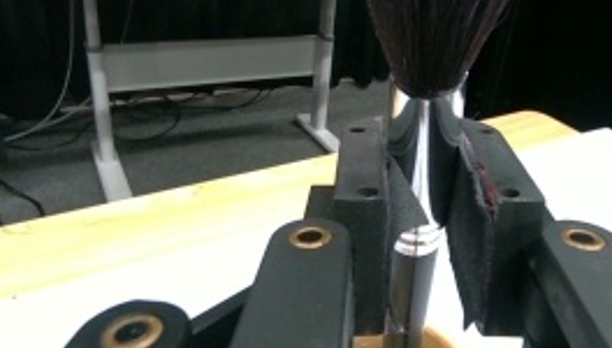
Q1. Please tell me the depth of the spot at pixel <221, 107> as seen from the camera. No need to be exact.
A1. 2.1 meters

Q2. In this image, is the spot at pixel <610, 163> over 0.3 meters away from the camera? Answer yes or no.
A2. Yes

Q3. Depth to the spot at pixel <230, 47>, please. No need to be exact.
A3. 1.7 meters

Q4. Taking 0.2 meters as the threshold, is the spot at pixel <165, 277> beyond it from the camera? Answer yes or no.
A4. Yes

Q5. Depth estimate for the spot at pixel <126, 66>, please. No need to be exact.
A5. 1.6 meters

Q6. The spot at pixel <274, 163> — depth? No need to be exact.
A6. 1.8 meters

